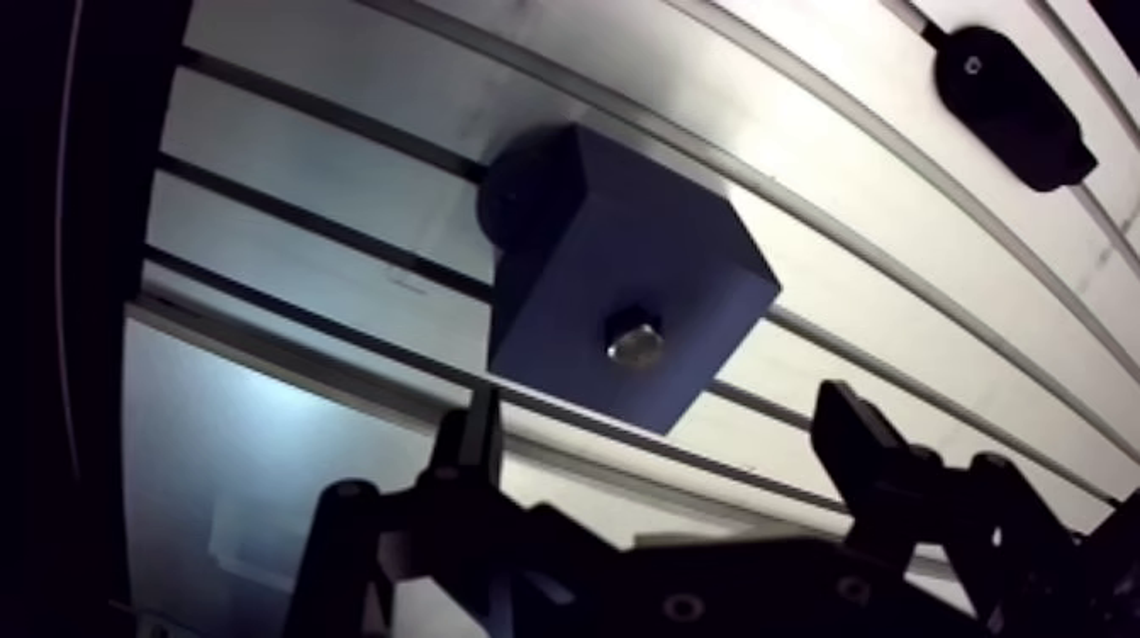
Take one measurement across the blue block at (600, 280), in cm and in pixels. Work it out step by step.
Actual size ≈ 11.1 cm
Edges: (478, 219), (736, 348)
Size in pixels = √((736 − 478)² + (348 − 219)²) = 288 px
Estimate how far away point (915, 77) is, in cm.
22.9
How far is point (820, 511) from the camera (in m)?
0.390
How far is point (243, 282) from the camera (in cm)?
28.3
